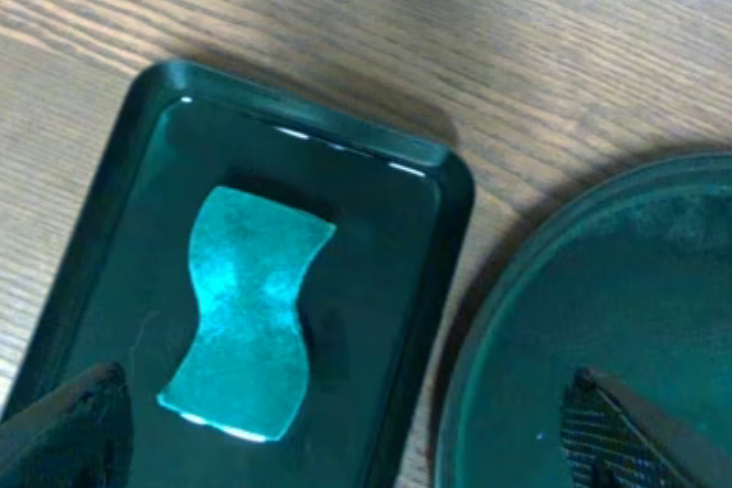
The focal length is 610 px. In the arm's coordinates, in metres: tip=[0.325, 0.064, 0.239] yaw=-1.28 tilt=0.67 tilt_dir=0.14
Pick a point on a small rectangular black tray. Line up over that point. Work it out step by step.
Small rectangular black tray: at (401, 210)
Spot straight below the gripper: (293, 333)
Gap right in the image ~ 0.061 m
Gap up in the image ~ 0.069 m
Image right, in the arm's axes = (cos(yaw), sin(yaw)) = (cos(-1.28), sin(-1.28)) = (0.287, -0.958)
Image up, in the arm's axes = (-sin(yaw), cos(yaw)) = (0.958, 0.287)
Move = gap right * image right + gap up * image up = 0.061 * (0.287, -0.958) + 0.069 * (0.958, 0.287) = (0.084, -0.039) m
Target = tip + move = (0.325, 0.064) + (0.084, -0.039) = (0.409, 0.025) m
Distance to move = sqrt(0.084**2 + (-0.039)**2) = 0.093 m
Lined up before the move (within 0.02 m)? 0.093 >= 0.02, so no
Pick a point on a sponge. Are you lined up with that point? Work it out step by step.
Sponge: at (241, 311)
Spot straight below the gripper: (293, 333)
Gap right in the image ~ -0.026 m
Gap up in the image ~ 0.011 m
Image right, in the arm's axes = (cos(yaw), sin(yaw)) = (cos(-1.28), sin(-1.28)) = (0.287, -0.958)
Image up, in the arm's axes = (-sin(yaw), cos(yaw)) = (0.958, 0.287)
Move = gap right * image right + gap up * image up = -0.026 * (0.287, -0.958) + 0.011 * (0.958, 0.287) = (0.003, 0.028) m
Target = tip + move = (0.325, 0.064) + (0.003, 0.028) = (0.328, 0.092) m
Distance to move = sqrt(0.003**2 + 0.028**2) = 0.028 m
Lined up (within 0.02 m)? 0.028 >= 0.02, so no
